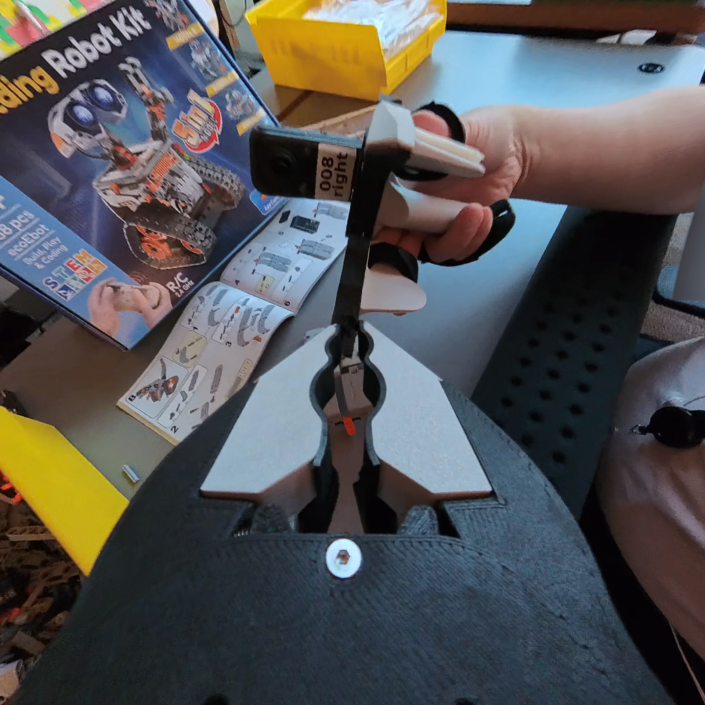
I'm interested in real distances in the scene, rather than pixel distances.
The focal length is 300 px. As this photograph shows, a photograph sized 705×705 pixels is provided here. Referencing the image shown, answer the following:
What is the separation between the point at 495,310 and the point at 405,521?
0.298 meters

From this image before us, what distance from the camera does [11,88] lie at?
9.76 inches

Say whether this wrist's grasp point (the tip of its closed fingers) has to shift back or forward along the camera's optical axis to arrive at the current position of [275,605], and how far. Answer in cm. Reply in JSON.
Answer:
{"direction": "back", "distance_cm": 10.8}

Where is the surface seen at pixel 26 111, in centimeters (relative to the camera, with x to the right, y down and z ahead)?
(-28.0, -20.7, 25.4)

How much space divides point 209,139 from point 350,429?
13.74 inches

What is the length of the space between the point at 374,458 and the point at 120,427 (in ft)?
1.152

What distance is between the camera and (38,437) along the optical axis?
10.70 inches

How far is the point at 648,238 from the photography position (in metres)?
0.299

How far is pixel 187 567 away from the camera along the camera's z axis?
0.161 feet

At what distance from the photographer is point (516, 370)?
258 mm

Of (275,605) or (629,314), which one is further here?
(629,314)

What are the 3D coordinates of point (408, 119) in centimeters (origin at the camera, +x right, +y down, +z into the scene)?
(2.1, -8.7, 11.1)

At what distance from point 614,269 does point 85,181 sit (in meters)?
0.514

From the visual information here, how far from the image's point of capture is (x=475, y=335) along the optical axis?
0.301m

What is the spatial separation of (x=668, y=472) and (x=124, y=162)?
1.837 ft

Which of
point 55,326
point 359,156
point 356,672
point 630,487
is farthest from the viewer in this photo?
point 55,326

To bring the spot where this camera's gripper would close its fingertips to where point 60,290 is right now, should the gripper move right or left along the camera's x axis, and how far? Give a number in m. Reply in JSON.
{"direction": "left", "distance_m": 0.275}

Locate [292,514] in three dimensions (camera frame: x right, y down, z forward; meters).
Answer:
(-0.015, 0.040, 0.074)

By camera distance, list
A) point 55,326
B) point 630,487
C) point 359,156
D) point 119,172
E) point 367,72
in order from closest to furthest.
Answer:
1. point 359,156
2. point 630,487
3. point 119,172
4. point 55,326
5. point 367,72

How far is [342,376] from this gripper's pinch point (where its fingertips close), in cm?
11.4

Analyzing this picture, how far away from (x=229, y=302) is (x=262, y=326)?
61 millimetres

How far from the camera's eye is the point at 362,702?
0.037 m

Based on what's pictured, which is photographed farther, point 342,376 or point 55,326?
point 55,326

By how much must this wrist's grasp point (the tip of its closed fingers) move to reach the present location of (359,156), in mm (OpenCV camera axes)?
(6, -132, 68)

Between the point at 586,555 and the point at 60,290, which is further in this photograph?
the point at 60,290

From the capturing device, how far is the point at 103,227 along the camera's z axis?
0.290 m

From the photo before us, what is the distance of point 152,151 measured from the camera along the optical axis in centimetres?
30.3
